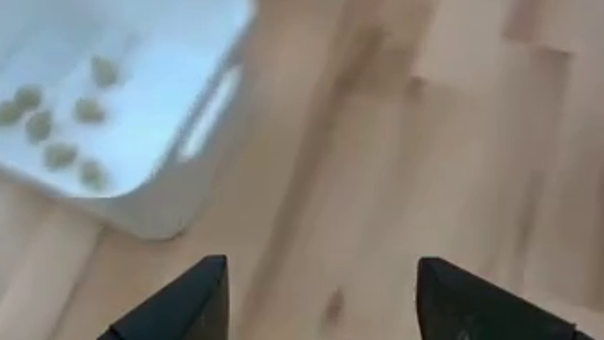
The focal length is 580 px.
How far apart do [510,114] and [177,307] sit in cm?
30.4

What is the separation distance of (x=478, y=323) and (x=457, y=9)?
33.7cm

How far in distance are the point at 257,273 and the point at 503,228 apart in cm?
13.5

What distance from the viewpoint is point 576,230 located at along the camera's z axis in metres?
0.31

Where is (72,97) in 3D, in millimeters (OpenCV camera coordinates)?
(-151, -48, 371)

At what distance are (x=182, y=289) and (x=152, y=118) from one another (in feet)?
0.94

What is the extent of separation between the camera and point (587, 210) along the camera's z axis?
315mm

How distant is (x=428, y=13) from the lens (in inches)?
15.14

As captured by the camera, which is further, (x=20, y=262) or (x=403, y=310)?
(x=20, y=262)

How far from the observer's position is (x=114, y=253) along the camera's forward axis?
12.86 inches

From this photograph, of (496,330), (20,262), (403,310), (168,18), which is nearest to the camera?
(496,330)

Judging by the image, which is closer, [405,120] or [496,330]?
[496,330]

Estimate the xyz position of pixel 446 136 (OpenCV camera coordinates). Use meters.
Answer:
(0.084, -0.020, 0.342)

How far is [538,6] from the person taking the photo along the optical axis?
14.94 inches

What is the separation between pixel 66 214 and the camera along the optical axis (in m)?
0.34

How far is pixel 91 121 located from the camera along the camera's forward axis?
36.1cm

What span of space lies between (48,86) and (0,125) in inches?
1.57

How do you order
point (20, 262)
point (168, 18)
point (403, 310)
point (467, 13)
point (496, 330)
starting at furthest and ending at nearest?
point (467, 13), point (168, 18), point (20, 262), point (403, 310), point (496, 330)

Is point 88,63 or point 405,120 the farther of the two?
point 88,63

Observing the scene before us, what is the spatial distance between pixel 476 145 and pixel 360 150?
6.6 cm

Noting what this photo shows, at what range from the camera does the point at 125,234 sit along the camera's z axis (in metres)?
0.33

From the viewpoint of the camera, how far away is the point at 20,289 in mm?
321

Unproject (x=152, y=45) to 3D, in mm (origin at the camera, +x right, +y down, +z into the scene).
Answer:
(-101, -83, 383)
